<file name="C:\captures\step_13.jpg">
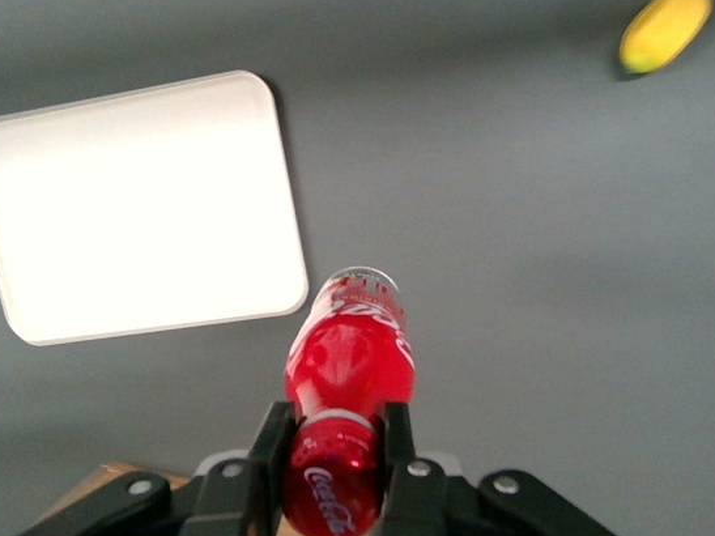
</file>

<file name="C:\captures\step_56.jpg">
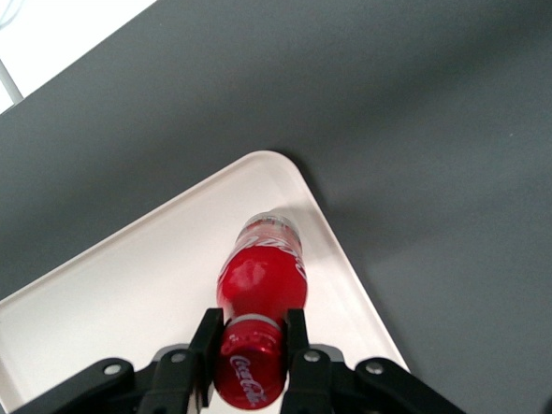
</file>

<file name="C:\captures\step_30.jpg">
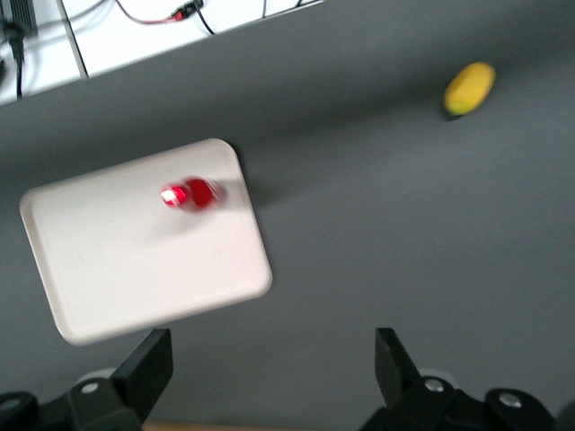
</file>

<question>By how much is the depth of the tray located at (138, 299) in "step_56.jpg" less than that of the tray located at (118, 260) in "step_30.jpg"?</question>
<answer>24.9 cm.</answer>
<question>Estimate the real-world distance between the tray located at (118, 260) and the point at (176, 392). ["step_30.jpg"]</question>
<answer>24.8 cm.</answer>
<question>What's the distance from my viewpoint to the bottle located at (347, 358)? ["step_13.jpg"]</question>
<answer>17.4 cm.</answer>
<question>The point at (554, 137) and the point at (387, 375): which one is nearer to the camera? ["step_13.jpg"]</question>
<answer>The point at (387, 375).</answer>
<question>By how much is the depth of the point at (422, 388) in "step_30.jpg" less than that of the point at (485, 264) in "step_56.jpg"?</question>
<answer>20.0 cm.</answer>
